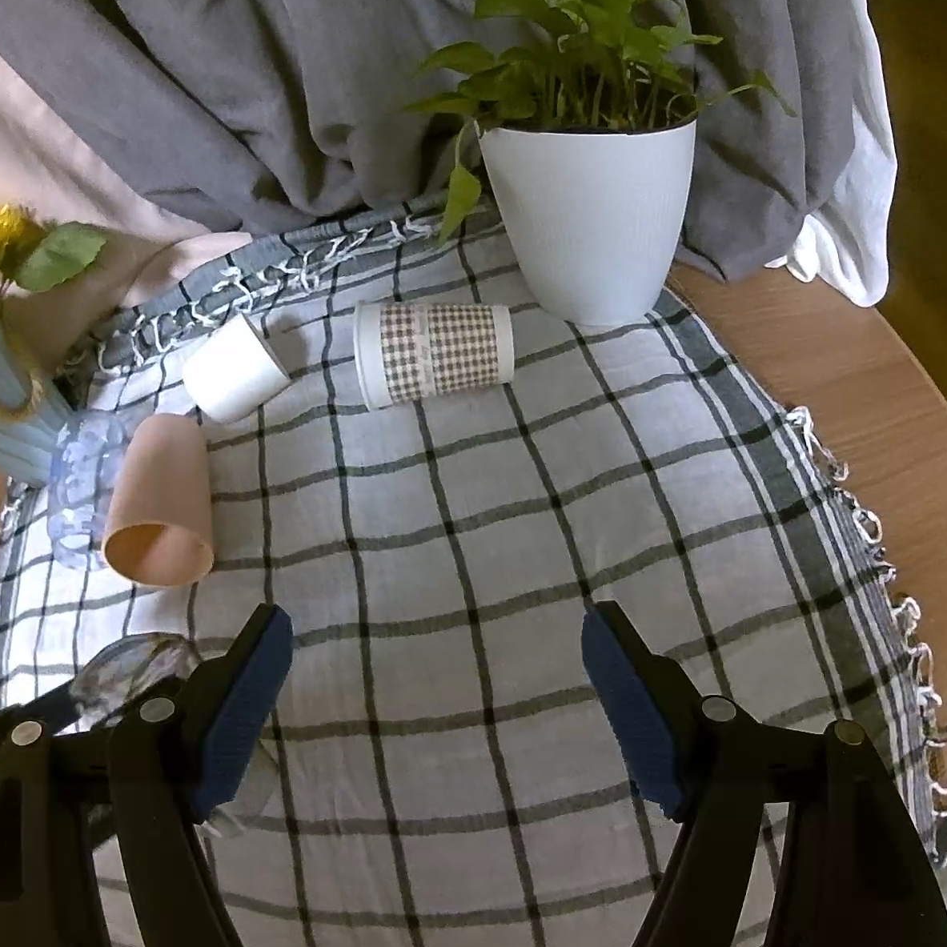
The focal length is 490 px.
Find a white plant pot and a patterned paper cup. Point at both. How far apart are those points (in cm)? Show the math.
White plant pot: pixel (591, 207), depth ≈ 23.5 cm
Patterned paper cup: pixel (413, 351), depth ≈ 27.8 cm
Gap in the image plane ≈ 12.7 cm
Depth gap = 27.8 - 23.5 = 4.3 cm
Straight-line distance = √(gap in the image plane² + depth gap²) = √(12.7² + 4.3²) = 13.4 cm
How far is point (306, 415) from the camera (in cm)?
34.2
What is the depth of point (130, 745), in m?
0.060
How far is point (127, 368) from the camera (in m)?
0.450
